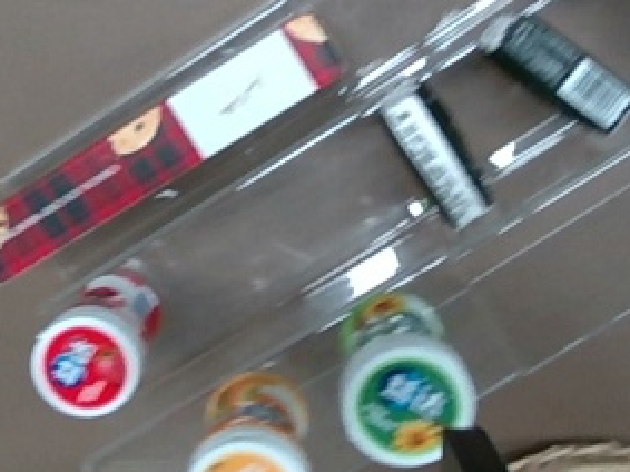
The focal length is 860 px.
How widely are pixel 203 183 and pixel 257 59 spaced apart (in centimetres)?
14.6

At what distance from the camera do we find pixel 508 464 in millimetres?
636

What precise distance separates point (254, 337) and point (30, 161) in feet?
0.66

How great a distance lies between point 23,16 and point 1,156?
9.9 cm

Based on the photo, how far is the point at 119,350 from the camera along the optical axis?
43.7 centimetres

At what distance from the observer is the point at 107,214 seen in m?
0.48

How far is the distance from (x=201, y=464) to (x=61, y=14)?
1.082 ft

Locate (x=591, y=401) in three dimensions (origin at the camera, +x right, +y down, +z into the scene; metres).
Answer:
(0.191, 0.114, 0.626)

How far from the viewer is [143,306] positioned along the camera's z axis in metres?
0.49

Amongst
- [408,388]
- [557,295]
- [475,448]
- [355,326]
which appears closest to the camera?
[475,448]

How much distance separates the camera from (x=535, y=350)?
61.8cm

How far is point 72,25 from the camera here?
56.4 centimetres

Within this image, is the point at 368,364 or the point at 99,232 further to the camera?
the point at 99,232

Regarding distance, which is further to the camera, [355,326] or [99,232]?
[99,232]

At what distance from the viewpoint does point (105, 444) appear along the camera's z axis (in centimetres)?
63.5

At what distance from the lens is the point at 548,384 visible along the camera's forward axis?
624 mm

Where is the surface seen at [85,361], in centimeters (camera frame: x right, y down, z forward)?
(-11.7, 6.3, 43.7)

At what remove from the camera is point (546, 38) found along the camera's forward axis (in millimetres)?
429

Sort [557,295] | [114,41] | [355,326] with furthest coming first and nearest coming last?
[557,295]
[114,41]
[355,326]

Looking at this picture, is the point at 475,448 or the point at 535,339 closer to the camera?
the point at 475,448

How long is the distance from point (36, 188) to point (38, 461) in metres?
0.26

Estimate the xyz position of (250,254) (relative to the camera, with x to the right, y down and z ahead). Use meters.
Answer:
(-0.046, 0.012, 0.600)

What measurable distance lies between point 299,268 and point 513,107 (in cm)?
18.0
